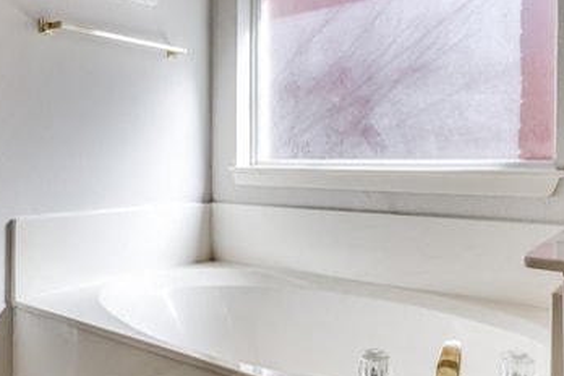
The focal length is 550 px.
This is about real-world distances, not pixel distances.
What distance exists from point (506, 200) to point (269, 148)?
3.03 feet

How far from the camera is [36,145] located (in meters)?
1.62

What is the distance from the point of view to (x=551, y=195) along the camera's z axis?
5.33ft

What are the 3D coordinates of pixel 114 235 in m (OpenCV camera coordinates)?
(-0.58, 0.16, 1.85)

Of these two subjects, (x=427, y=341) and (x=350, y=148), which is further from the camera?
(x=350, y=148)

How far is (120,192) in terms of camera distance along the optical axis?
190 centimetres

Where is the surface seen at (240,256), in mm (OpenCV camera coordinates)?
(-171, 272, 2214)

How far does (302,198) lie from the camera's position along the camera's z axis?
81.8 inches

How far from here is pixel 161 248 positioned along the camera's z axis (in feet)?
6.72

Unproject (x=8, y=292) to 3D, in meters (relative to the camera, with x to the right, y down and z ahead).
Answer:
(-0.81, 0.31, 1.57)

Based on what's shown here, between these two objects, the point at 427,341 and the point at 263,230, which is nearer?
the point at 427,341

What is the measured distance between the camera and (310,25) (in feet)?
7.07

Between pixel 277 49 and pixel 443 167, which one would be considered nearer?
pixel 443 167

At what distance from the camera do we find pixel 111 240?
1.84 meters

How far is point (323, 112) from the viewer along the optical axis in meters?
2.14

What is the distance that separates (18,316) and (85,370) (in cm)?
32

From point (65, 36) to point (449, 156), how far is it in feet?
4.26

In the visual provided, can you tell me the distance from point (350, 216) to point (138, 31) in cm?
100

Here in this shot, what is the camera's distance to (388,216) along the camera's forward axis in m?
1.87

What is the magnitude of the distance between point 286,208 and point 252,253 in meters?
0.25

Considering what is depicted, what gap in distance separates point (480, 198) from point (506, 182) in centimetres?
10
